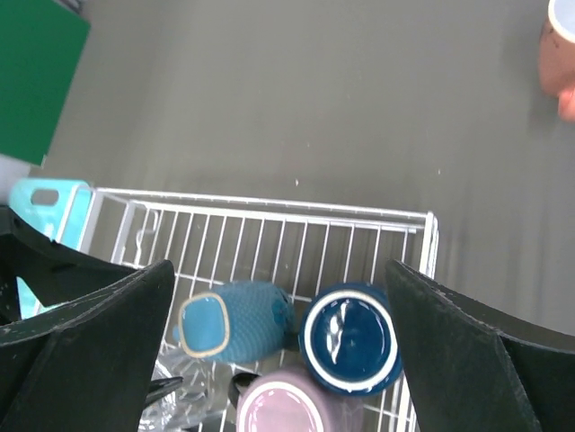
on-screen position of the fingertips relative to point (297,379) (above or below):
Above.
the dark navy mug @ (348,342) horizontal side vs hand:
Right.
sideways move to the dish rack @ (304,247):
2.4 centimetres right.
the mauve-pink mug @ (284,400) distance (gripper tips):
16.9 centimetres.
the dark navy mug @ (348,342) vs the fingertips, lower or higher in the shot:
Lower.
